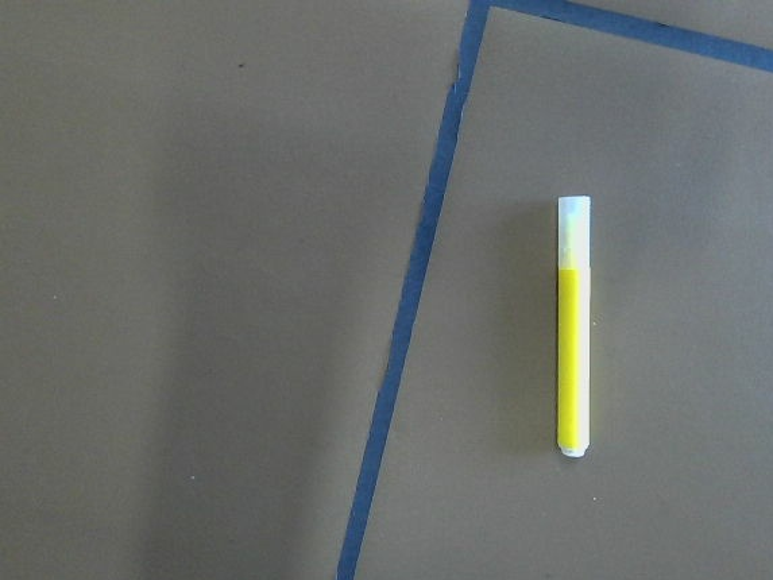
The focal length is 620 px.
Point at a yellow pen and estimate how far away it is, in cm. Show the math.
Pixel: (574, 329)
Endpoints: (573, 197), (573, 456)
Size in pixels = 456 - 197 = 259 px
True size: about 13.3 cm
Distance from the camera = focal length * true size / size in pixels = 620 * 13.3 / 259 = 31.8 cm
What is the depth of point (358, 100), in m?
0.31
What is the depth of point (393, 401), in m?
0.33
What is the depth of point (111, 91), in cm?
31.7
